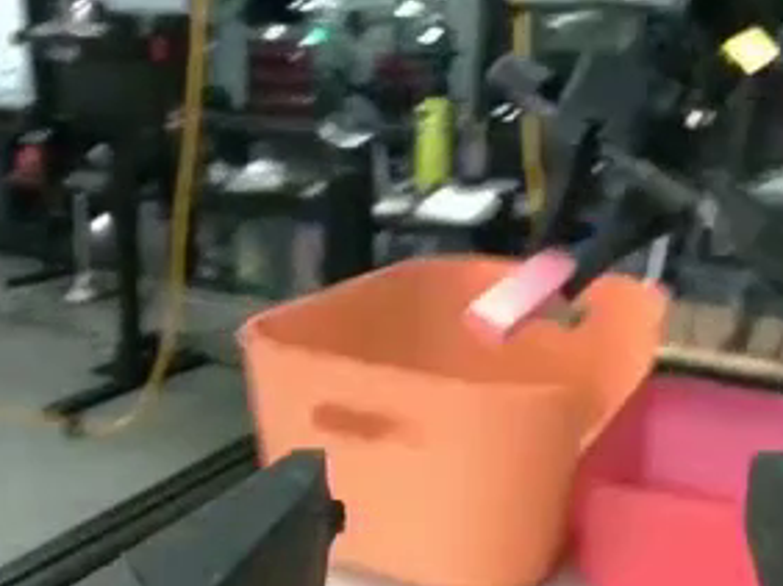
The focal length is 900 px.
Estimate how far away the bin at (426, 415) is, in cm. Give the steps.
Actual span ≈ 17.3 cm
Edge pixels: (247, 387), (589, 444)
Span in pixels = √((589 − 247)² + (444 − 387)²) = 347 px
Distance = focal length × actual span ÷ span in pixels = 900 × 17.3 ÷ 347 = 44.9 cm
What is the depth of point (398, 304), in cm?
63.6
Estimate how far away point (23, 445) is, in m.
2.707
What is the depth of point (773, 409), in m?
0.566
